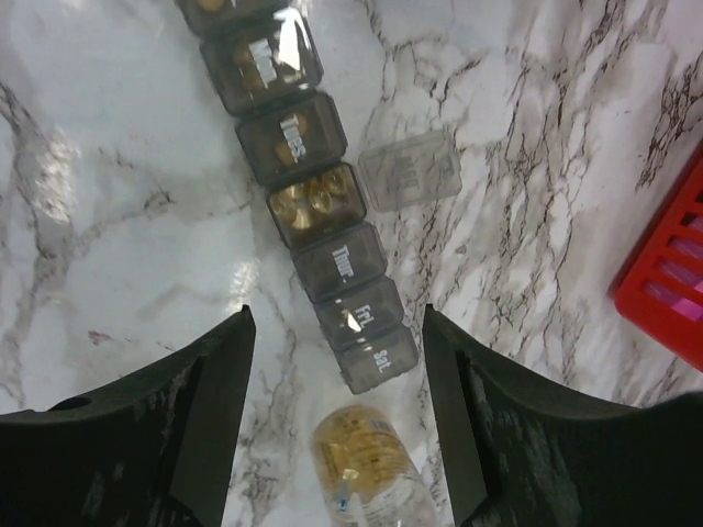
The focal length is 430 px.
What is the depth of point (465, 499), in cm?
9.4
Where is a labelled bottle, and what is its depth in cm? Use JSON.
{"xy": [371, 485], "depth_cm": 20.5}
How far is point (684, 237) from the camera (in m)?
0.238
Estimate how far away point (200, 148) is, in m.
0.180
